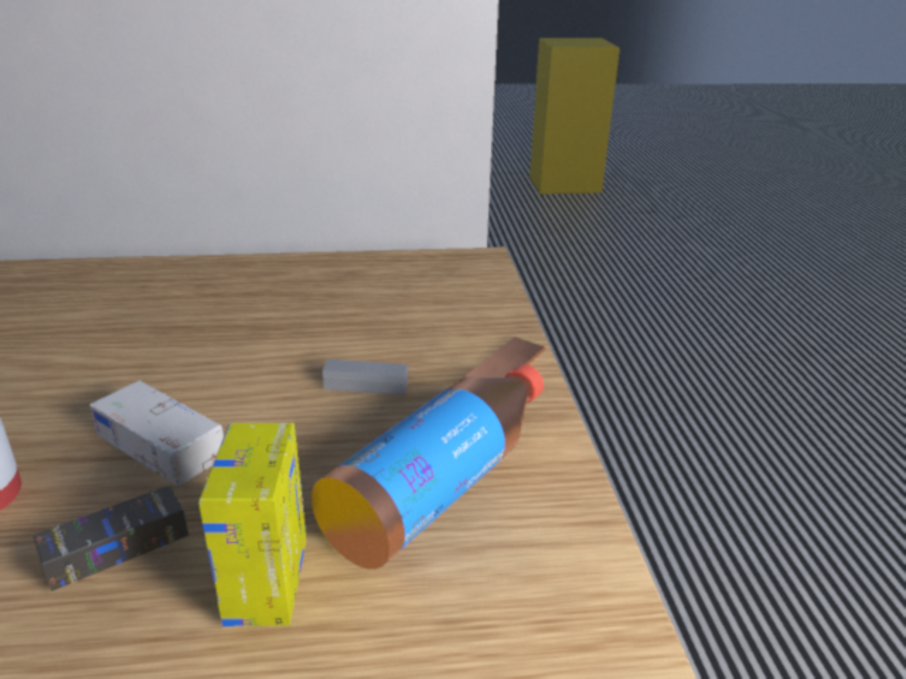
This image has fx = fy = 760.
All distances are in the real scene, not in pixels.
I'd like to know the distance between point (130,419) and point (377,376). 19.8 centimeters
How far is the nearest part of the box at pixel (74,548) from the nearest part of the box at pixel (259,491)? 4.0 centimeters
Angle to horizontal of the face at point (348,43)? 90 degrees
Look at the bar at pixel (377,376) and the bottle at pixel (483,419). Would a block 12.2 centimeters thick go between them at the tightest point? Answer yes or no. No
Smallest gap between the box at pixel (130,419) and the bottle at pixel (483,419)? 11.6 centimeters
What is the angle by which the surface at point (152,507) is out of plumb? 90 degrees
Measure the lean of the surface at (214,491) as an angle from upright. 89 degrees
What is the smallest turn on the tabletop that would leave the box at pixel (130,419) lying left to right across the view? 36 degrees
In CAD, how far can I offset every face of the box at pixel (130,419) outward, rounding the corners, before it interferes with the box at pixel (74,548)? 2.5 centimeters
